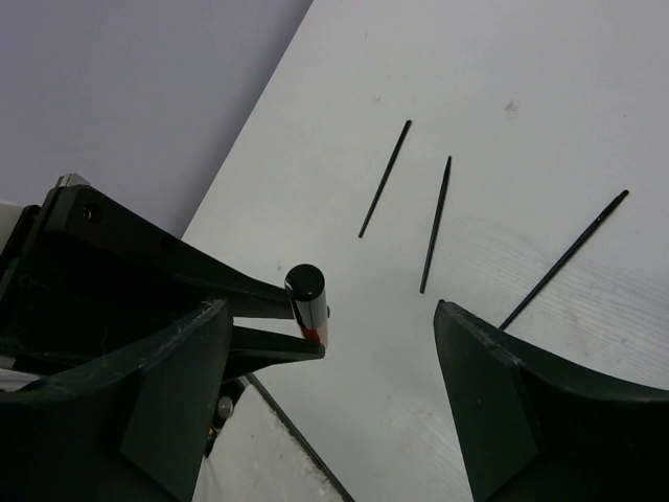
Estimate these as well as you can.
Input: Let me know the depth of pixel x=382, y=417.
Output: 42.4 centimetres
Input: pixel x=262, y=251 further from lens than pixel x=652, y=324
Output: yes
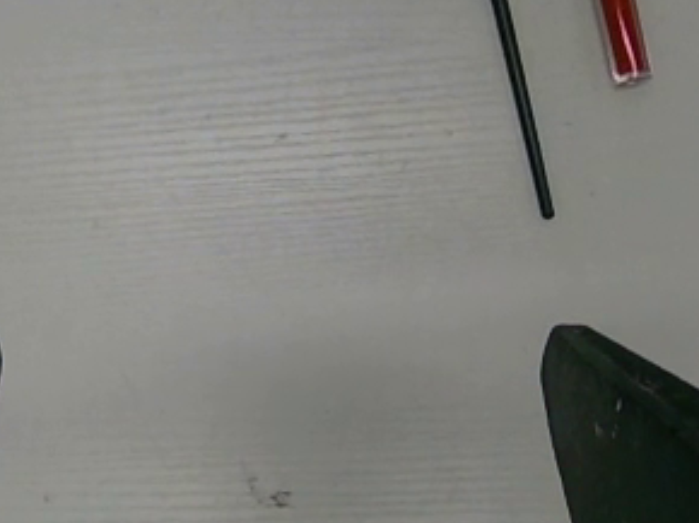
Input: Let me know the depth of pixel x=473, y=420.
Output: 33.9 centimetres
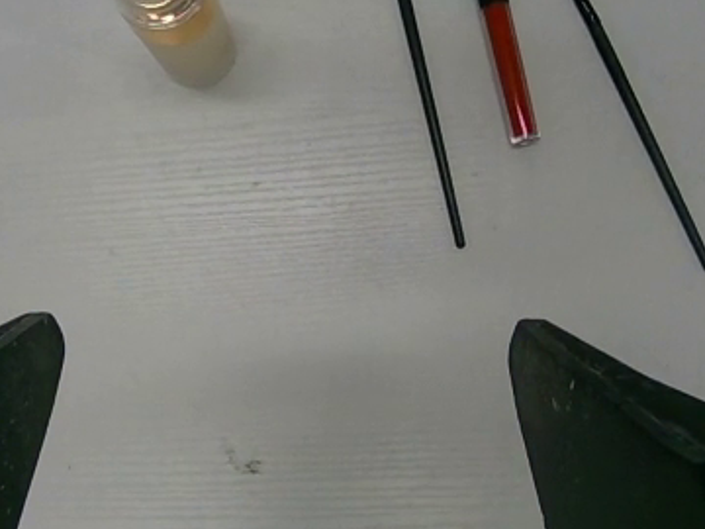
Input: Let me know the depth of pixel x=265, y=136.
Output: 35.5 centimetres
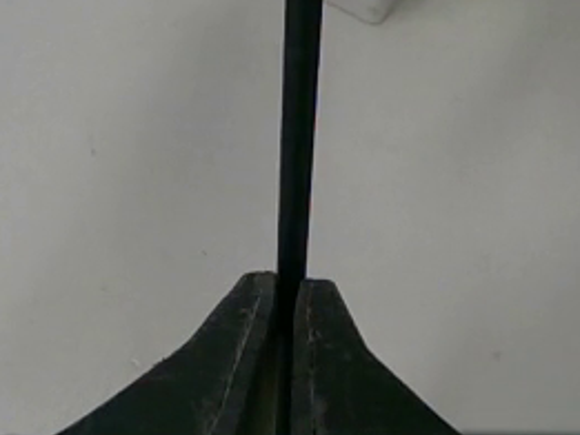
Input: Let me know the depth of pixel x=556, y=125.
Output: 39.6 centimetres
